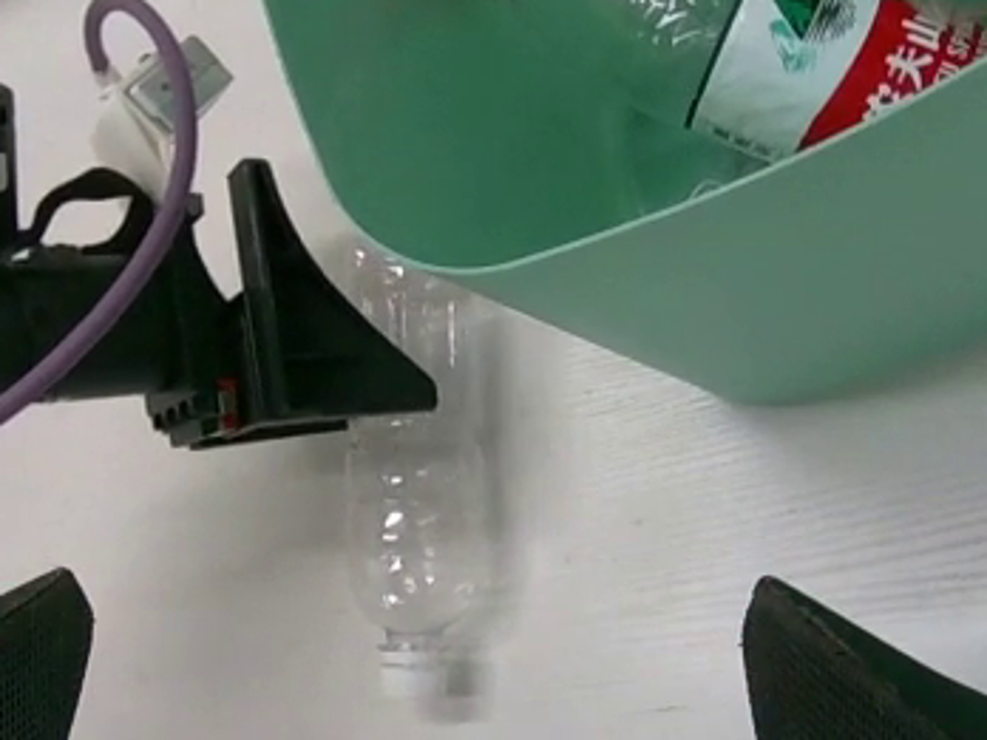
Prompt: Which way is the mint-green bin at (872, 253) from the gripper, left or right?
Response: Right.

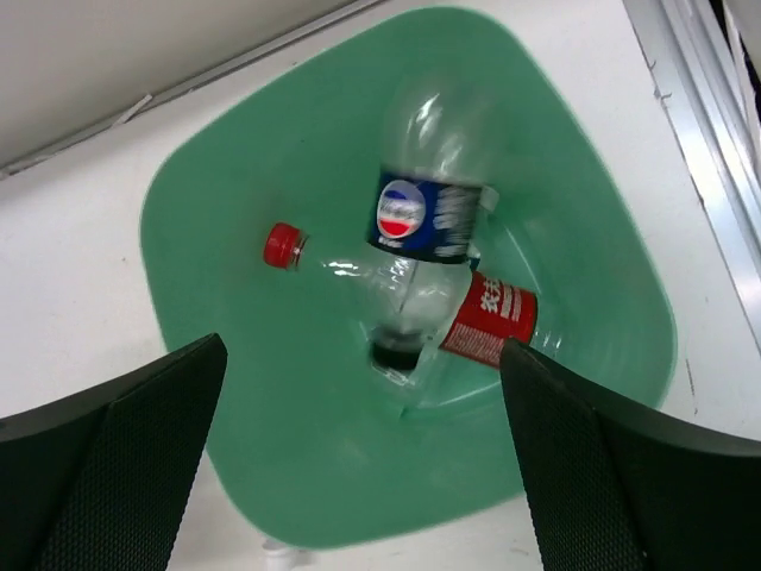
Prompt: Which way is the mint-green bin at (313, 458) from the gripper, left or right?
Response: Left.

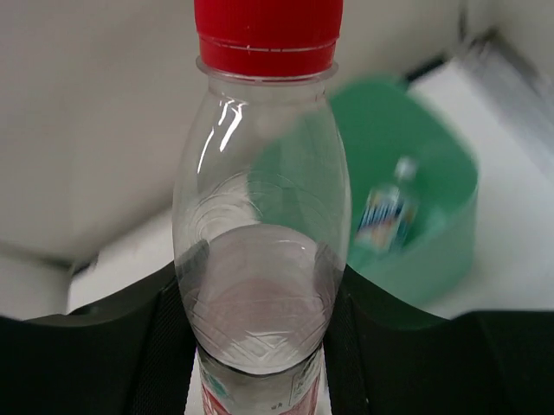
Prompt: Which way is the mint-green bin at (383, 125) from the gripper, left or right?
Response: Right.

